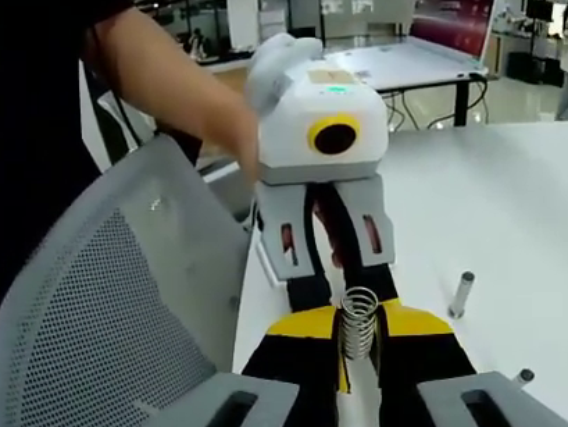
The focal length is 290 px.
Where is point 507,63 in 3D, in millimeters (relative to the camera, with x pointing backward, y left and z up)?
(-3166, -3390, 2314)

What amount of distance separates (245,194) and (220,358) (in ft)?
2.349

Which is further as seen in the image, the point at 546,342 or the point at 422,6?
the point at 422,6

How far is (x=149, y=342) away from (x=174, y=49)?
0.273m

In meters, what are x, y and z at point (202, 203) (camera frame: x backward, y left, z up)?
(-0.335, 0.096, 0.009)

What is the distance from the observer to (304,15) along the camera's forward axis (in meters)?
4.551

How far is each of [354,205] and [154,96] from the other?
22.0 cm

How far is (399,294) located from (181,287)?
8.38 inches

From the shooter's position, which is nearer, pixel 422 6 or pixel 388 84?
pixel 388 84

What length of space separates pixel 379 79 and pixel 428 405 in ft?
1.503

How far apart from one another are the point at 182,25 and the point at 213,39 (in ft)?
2.419

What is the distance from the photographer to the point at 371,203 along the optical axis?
18.0cm

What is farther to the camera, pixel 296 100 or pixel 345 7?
pixel 345 7

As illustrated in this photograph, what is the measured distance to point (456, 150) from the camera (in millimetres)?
467

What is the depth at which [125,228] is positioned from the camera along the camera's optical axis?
0.239 meters

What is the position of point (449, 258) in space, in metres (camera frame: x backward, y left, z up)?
(-0.289, -0.180, -0.054)

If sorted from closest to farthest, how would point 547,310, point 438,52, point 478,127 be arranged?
point 547,310 < point 438,52 < point 478,127

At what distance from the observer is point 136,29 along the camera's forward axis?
252mm

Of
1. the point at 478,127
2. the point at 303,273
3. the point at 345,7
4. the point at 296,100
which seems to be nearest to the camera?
the point at 296,100

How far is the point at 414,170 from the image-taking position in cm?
44.1

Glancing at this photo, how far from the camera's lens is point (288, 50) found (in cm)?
14.7

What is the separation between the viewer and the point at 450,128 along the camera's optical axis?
1.778ft

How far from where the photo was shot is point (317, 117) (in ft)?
0.451
